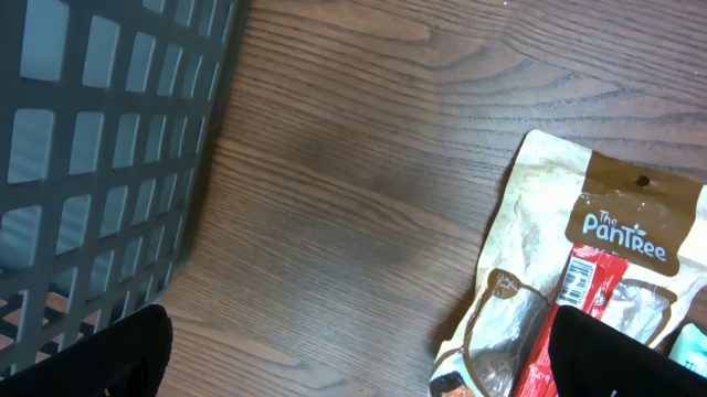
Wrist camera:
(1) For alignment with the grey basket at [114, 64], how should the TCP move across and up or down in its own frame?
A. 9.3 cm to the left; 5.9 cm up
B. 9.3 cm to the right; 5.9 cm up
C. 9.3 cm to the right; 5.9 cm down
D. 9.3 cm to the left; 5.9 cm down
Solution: A
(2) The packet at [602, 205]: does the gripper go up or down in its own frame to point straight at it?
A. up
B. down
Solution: B
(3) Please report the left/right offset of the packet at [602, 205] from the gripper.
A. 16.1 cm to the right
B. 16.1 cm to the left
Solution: A
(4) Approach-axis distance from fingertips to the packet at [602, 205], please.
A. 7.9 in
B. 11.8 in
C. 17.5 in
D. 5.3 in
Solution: D
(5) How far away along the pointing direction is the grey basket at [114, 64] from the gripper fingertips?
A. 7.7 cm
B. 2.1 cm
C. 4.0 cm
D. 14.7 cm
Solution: A
